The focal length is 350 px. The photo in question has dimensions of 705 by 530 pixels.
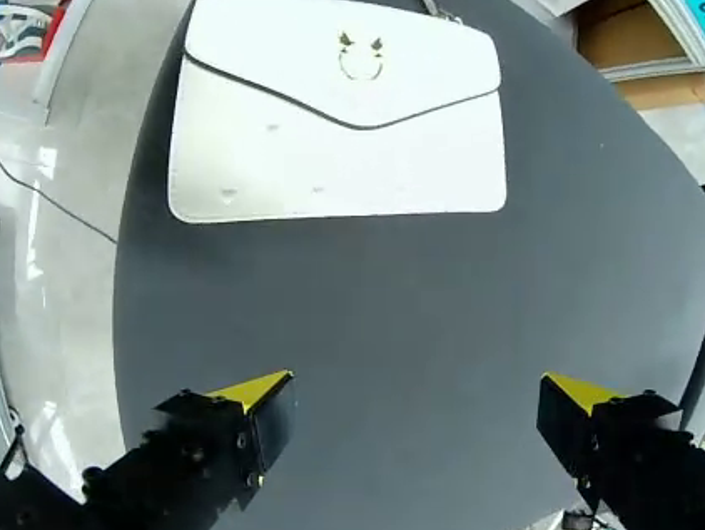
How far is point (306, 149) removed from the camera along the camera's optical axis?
171 mm

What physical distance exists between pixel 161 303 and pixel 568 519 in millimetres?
2339

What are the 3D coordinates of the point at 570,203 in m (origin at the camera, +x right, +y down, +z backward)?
(0.221, -0.064, -0.309)

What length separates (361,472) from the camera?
29.4cm

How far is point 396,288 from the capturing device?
0.877 ft

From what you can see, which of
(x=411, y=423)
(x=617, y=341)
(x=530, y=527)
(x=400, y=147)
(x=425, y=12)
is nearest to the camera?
(x=400, y=147)

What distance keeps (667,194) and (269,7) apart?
0.583 m

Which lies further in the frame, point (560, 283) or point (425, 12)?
point (560, 283)

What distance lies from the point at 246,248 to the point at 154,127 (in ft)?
0.340

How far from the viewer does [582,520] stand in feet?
4.500

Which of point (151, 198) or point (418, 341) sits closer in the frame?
point (151, 198)

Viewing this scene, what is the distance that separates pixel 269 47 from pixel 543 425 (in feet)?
0.674

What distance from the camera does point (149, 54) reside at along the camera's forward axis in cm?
71.7

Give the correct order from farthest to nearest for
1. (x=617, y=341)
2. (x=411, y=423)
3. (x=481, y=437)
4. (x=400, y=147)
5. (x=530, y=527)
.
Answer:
(x=530, y=527), (x=617, y=341), (x=481, y=437), (x=411, y=423), (x=400, y=147)

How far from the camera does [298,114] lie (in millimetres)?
166

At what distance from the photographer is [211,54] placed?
0.478 ft

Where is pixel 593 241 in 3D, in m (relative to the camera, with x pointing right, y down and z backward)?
(0.270, -0.026, -0.332)

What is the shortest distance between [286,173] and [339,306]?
0.117m

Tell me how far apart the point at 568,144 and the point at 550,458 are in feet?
1.411

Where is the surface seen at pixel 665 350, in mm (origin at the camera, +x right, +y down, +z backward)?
(608, 180, -481)

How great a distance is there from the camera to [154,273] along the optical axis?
0.696 ft

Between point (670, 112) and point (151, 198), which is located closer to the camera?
point (151, 198)

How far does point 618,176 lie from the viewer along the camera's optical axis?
33.0 centimetres
